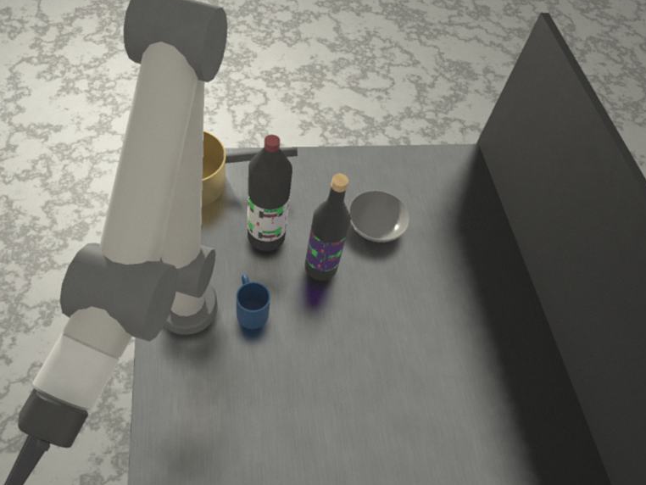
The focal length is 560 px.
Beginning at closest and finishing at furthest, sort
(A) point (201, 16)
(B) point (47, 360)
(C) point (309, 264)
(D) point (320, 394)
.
(B) point (47, 360) → (A) point (201, 16) → (D) point (320, 394) → (C) point (309, 264)

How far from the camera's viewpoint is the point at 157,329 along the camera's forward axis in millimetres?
677

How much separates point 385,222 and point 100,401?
111.5 centimetres

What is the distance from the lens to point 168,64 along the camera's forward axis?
0.681 m

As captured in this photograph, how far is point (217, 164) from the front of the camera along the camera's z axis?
4.547 feet

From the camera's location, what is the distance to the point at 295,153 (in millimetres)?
1288

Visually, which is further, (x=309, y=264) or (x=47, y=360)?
(x=309, y=264)

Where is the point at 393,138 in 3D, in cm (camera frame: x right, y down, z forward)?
(33.1, -48.6, 260.6)

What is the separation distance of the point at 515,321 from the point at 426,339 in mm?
215

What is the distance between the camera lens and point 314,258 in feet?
3.870

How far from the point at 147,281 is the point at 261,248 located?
2.089 ft

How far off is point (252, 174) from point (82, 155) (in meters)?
1.538

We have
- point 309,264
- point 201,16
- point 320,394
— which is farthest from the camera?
point 309,264

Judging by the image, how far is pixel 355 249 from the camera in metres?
1.300

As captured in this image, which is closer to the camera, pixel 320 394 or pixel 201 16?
pixel 201 16

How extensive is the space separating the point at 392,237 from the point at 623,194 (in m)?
0.493

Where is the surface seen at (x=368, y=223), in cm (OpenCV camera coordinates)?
(11.0, -4.6, 134.3)

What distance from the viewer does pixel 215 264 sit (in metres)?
1.232

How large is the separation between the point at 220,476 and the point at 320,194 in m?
0.688

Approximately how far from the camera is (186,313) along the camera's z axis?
110.6 centimetres

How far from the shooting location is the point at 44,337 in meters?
1.870

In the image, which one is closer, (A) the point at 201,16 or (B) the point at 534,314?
(A) the point at 201,16

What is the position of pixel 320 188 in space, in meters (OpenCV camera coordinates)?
(-0.005, -0.135, 1.392)
